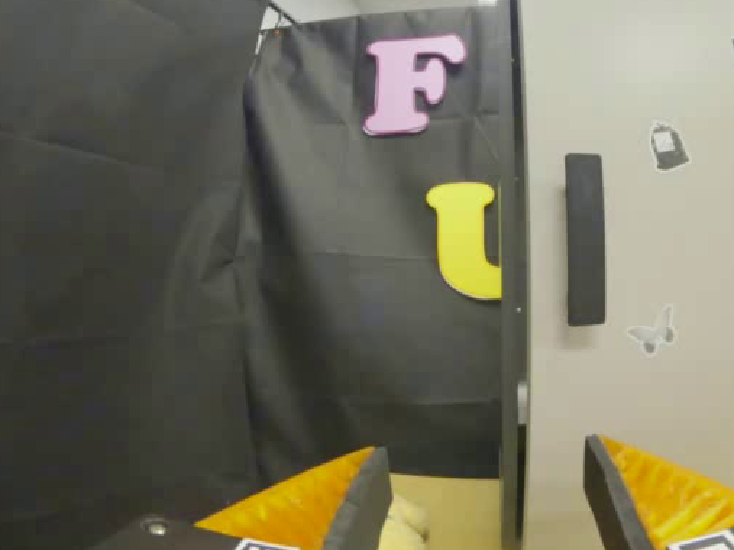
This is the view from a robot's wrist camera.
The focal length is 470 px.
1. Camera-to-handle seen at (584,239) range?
39.7 cm.
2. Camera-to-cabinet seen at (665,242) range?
40.1 cm.
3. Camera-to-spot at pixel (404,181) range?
113.5 cm.
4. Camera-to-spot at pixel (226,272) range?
115.6 cm.
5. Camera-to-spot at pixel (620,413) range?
41.5 cm.
